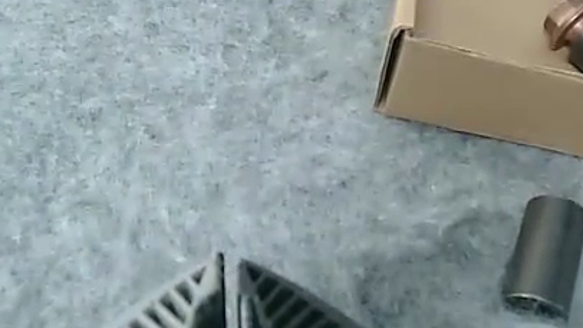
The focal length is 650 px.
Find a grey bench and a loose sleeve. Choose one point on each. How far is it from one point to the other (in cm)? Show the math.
Grey bench: at (56, 38), depth ≈ 22.5 cm
Loose sleeve: at (543, 258), depth ≈ 17.5 cm
Offset in the image plane ≈ 16.3 cm
Depth offset = 22.5 - 17.5 = 5.0 cm
Distance = √(offset in the image plane² + depth offset²) = √(16.3² + 5.0²) = 17.0 cm
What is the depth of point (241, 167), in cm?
19.9
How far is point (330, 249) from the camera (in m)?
0.18
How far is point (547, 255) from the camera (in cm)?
17.5
